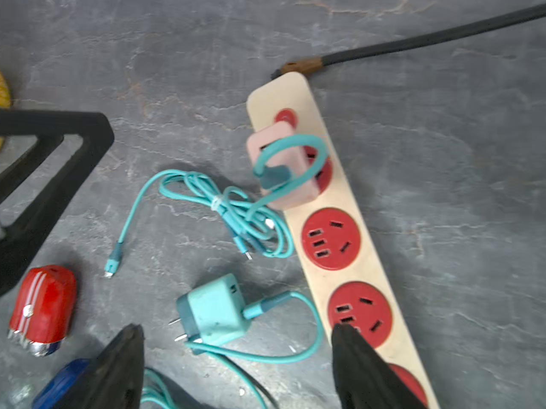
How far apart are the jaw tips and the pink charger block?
Approximately 3 in
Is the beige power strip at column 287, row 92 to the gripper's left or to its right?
Right
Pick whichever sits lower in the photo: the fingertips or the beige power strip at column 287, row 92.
The fingertips
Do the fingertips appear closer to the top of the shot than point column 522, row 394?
Yes
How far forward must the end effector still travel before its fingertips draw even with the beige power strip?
Approximately 6 in
